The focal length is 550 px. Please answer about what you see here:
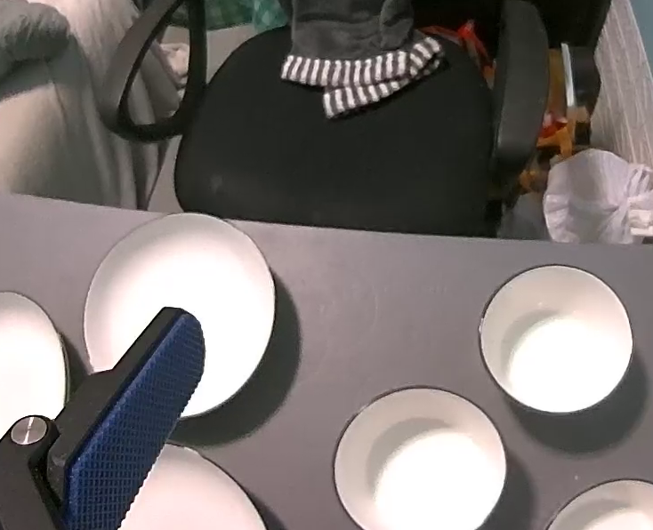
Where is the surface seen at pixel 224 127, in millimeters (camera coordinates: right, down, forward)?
(-164, -209, 834)

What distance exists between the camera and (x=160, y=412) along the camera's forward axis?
100 mm

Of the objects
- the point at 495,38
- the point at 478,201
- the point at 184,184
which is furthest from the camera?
the point at 495,38

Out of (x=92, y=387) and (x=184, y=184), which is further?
(x=184, y=184)

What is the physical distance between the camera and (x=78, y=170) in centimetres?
112.5

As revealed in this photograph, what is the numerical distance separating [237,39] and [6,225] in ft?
3.984

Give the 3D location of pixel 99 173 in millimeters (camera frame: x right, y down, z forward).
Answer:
(-538, -188, 1196)

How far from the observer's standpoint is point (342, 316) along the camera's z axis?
453mm

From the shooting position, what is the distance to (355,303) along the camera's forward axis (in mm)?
455

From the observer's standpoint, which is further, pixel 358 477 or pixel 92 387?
pixel 358 477

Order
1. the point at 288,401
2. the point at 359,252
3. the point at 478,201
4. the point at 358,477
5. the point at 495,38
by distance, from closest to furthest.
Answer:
1. the point at 358,477
2. the point at 288,401
3. the point at 359,252
4. the point at 478,201
5. the point at 495,38

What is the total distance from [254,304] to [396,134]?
1.414ft

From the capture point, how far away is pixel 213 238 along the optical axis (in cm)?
46.8

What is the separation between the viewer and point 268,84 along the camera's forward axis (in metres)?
0.856

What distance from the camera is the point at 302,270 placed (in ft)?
1.553

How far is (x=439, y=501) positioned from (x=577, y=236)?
605mm

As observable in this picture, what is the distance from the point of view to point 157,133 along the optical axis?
79.3 centimetres

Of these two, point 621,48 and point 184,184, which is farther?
point 621,48

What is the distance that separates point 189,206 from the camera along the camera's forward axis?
81.1cm

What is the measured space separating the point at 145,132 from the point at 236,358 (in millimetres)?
463

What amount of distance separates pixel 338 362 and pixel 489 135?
0.470 m

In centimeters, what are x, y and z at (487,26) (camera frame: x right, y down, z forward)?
(36.1, -54.5, 112.8)

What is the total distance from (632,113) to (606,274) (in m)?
0.695
